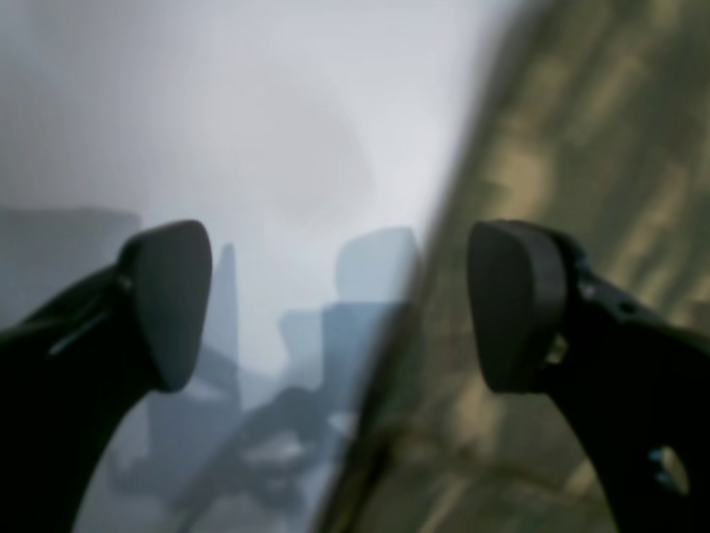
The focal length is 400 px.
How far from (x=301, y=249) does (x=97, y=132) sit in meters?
0.076

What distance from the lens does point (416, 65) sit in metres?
0.137

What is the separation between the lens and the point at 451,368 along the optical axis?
0.148m

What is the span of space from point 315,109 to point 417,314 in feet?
0.259

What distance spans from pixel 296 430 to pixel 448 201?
3.88 inches

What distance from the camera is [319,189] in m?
0.138

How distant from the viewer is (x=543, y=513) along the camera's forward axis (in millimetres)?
160

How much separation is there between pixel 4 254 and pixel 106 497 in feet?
0.300

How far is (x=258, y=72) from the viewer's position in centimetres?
13.3

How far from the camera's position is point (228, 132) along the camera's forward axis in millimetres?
134

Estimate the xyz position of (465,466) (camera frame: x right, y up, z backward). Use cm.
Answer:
(4.2, -7.7, -15.3)

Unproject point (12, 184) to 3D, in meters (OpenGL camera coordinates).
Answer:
(-0.113, 0.027, -0.129)

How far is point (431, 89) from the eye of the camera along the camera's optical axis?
0.453ft

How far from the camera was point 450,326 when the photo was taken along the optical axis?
14.7 cm
